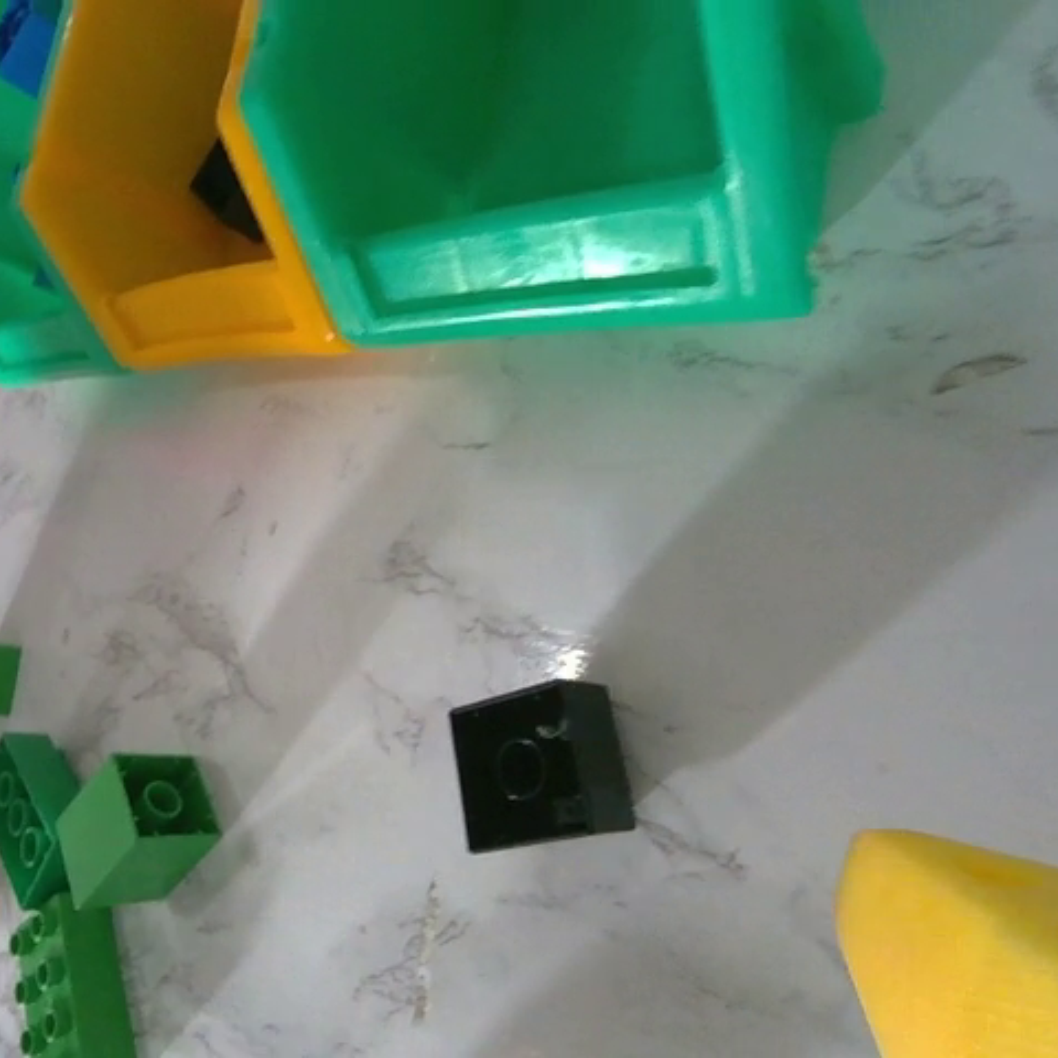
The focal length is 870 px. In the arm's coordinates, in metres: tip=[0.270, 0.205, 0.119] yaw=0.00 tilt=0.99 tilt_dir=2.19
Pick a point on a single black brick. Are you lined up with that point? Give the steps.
Single black brick: pixel (541, 765)
Spot straight below the gripper: (771, 850)
Gap right in the picture ≈ -0.038 m
Gap up in the picture ≈ 0.016 m
Picture right, in the arm's axes = (cos(yaw), sin(yaw)) = (cos(0.00), sin(0.00)) = (1.000, 0.000)
Picture up, in the arm's axes = (-sin(yaw), cos(yaw)) = (0.000, 1.000)
Move = gap right · picture right + gap up · picture up = -0.038 · (1.000, 0.000) + 0.016 · (0.000, 1.000) = (-0.038, 0.016) m
Target = tip + move = (0.270, 0.205) + (-0.038, 0.016) = (0.232, 0.221) m
Distance to move = √((-0.038)² + 0.016²) = 0.041 m
Lined up (within 0.02 m)? 0.041 ≥ 0.02, so no
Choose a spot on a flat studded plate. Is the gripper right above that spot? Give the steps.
Flat studded plate: pixel (67, 981)
Spot straight below the gripper: (771, 850)
Gap right in the picture ≈ -0.227 m
Gap up in the picture ≈ -0.047 m
Picture right, in the arm's axes = (cos(yaw), sin(yaw)) = (cos(0.00), sin(0.00)) = (1.000, 0.000)
Picture up, in the arm's axes = (-sin(yaw), cos(yaw)) = (0.000, 1.000)
Move = gap right · picture right + gap up · picture up = -0.227 · (1.000, 0.000) + (-0.047) · (0.000, 1.000) = (-0.227, -0.047) m
Target = tip + move = (0.270, 0.205) + (-0.227, -0.047) = (0.043, 0.158) m
Distance to move = √((-0.227)² + (-0.047)²) = 0.232 m
Lined up (within 0.02 m)? 0.232 ≥ 0.02, so no
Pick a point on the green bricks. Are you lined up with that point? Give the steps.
Green bricks: pixel (137, 827)
Spot straight below the gripper: (771, 850)
Gap right in the picture ≈ -0.183 m
Gap up in the picture ≈ 0.002 m
Picture right, in the arm's axes = (cos(yaw), sin(yaw)) = (cos(0.00), sin(0.00)) = (1.000, 0.000)
Picture up, in the arm's axes = (-sin(yaw), cos(yaw)) = (0.000, 1.000)
Move = gap right · picture right + gap up · picture up = -0.183 · (1.000, 0.000) + 0.002 · (0.000, 1.000) = (-0.183, 0.002) m
Target = tip + move = (0.270, 0.205) + (-0.183, 0.002) = (0.087, 0.207) m
Distance to move = √((-0.183)² + 0.002²) = 0.183 m
Lined up (within 0.02 m)? 0.183 ≥ 0.02, so no
